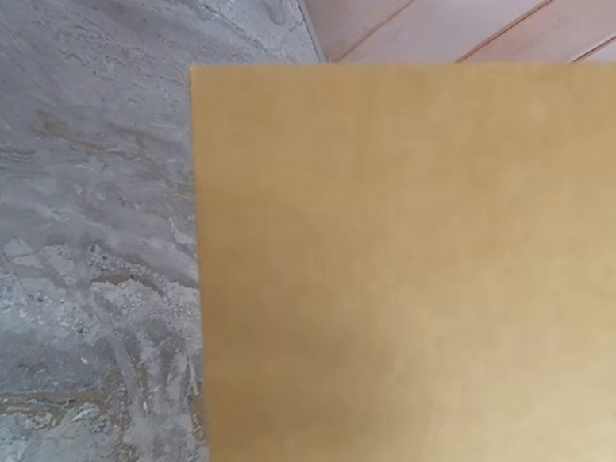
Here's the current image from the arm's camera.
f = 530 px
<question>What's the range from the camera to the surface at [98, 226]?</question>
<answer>Maybe 11.9 in.</answer>
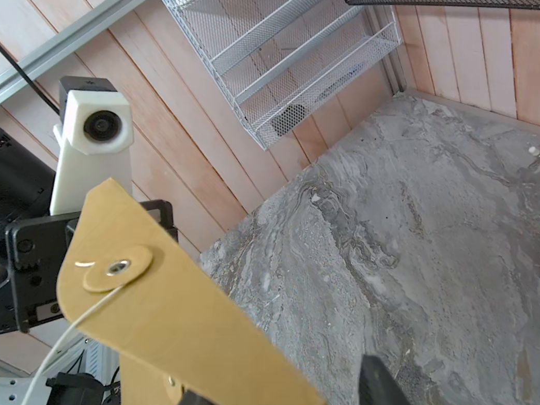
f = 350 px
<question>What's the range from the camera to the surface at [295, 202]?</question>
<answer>Maybe 27.8 in.</answer>
